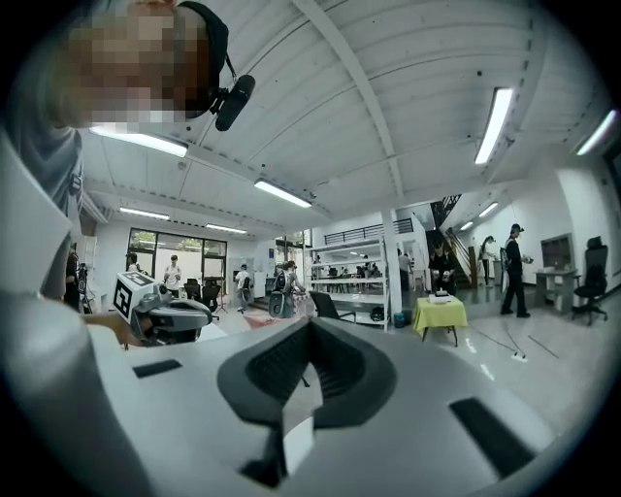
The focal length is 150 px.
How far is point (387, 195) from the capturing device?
120.60 inches

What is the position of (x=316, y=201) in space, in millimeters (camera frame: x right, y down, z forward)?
(174, -1062, 3319)

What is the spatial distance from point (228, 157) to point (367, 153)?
1.998 m

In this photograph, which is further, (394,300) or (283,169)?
(394,300)

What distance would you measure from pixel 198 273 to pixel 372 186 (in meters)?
6.123

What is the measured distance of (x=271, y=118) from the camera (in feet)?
4.149

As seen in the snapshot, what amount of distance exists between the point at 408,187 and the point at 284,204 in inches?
110.43

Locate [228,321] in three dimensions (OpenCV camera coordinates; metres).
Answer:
(-2.153, 1.995, 3.373)

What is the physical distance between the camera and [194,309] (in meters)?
0.212

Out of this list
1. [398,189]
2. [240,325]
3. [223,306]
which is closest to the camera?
[398,189]

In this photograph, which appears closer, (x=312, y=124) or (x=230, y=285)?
(x=312, y=124)

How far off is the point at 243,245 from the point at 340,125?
5235 mm

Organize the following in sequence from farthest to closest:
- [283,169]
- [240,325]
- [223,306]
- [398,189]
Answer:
[223,306], [240,325], [398,189], [283,169]

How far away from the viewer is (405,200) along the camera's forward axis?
112.15 inches

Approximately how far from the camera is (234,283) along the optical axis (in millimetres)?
5136

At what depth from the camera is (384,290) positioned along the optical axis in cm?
245.9

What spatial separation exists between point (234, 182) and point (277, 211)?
1.488m

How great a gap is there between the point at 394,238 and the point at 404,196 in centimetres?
98.2

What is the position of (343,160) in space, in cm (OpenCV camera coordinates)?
(50.9, -130.7, 200.1)

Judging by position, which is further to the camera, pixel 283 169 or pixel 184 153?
pixel 283 169

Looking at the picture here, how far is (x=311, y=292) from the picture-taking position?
2.120 metres

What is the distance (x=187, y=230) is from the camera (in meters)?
4.290

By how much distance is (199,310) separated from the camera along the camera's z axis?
0.688 ft
